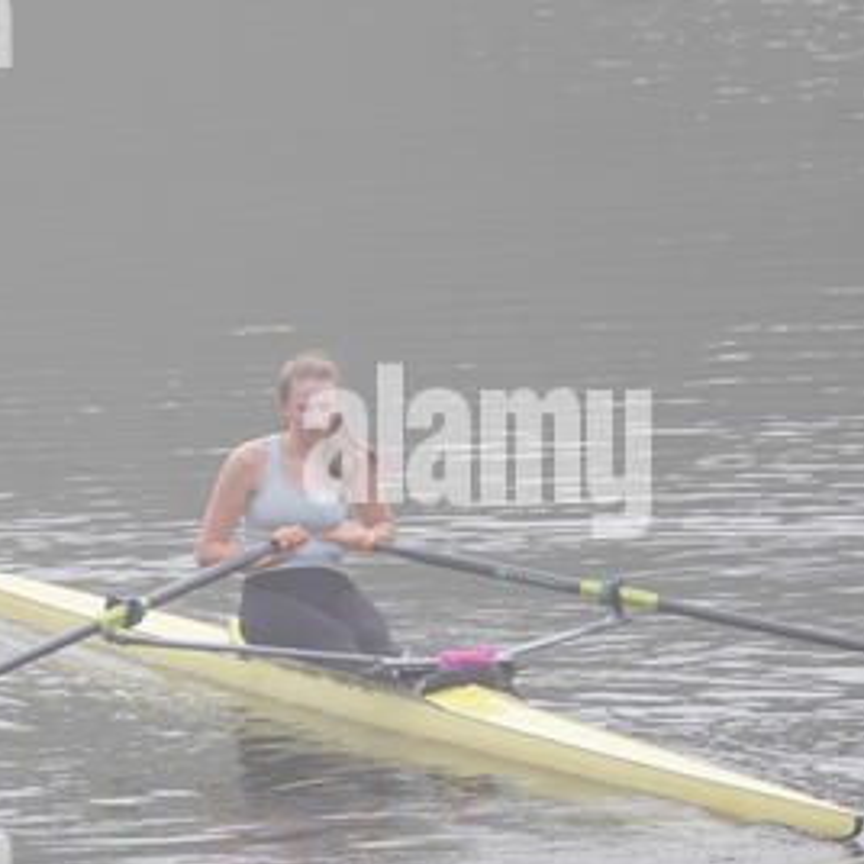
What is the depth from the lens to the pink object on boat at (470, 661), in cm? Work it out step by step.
Edges: (436, 662), (497, 658)
Real size parallel to the image plane ≈ 32.0 cm
Size in pixels = √((497 − 436)² + (662 − 658)²) = 61 px
Focal length ≈ 2450 px
Depth = focal length × real size / size in pixels = 2450 × 32.0 / 61 = 1285.2 cm
